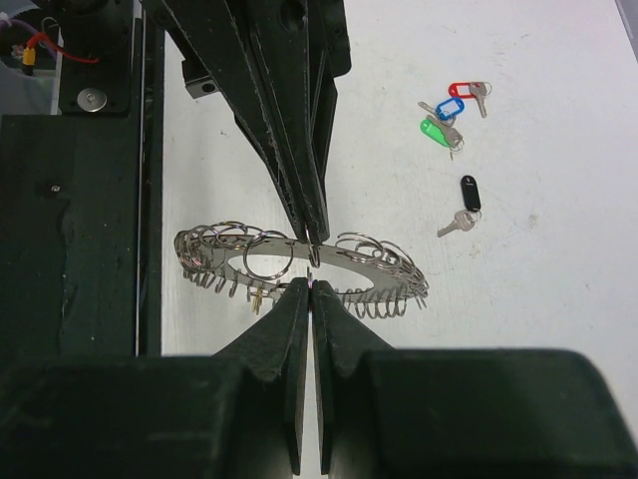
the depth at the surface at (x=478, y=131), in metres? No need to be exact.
roughly 0.51 m
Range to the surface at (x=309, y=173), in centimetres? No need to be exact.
roughly 15 cm
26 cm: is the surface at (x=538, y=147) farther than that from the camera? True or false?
true
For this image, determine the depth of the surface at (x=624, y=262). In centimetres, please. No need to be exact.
roughly 50 cm
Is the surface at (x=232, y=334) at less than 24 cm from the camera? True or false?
false
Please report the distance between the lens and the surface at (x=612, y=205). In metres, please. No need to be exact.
roughly 0.52 m
